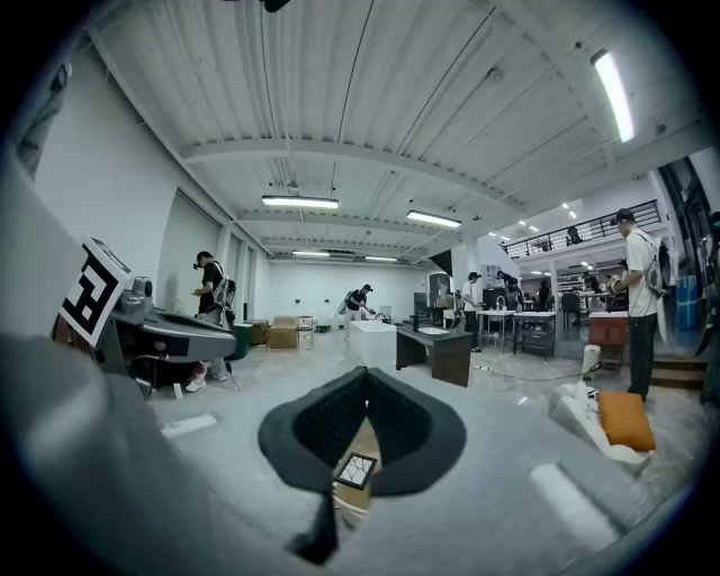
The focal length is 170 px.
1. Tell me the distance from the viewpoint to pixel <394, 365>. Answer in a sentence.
It's roughly 268 cm from the lens.
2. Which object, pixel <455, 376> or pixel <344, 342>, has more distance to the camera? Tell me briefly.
Looks like pixel <344, 342>.
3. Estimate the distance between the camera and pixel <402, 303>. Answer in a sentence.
It's 564 cm away.
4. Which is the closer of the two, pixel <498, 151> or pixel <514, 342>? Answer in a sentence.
It looks like pixel <498, 151> is nearer.
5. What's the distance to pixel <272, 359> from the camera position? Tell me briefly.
271 cm from the camera.
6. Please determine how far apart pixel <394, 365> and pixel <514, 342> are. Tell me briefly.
About 244 cm, straight-line.
